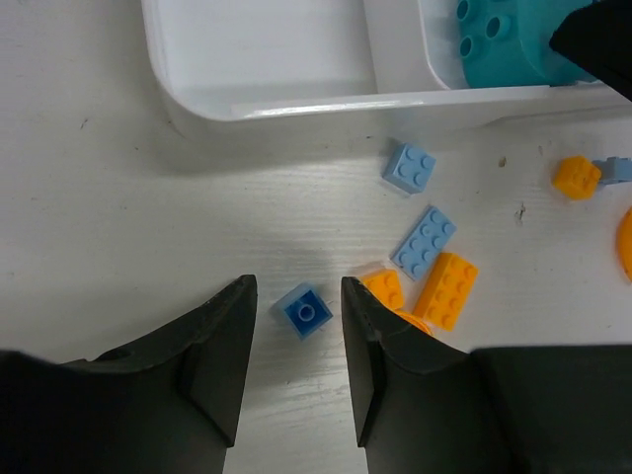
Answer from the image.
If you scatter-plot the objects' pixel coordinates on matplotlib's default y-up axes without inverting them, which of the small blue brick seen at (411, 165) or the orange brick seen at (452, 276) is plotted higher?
the orange brick
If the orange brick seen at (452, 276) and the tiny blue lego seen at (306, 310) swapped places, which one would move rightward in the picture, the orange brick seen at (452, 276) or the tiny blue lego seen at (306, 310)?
the tiny blue lego
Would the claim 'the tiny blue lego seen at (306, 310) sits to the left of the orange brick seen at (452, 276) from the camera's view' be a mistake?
no
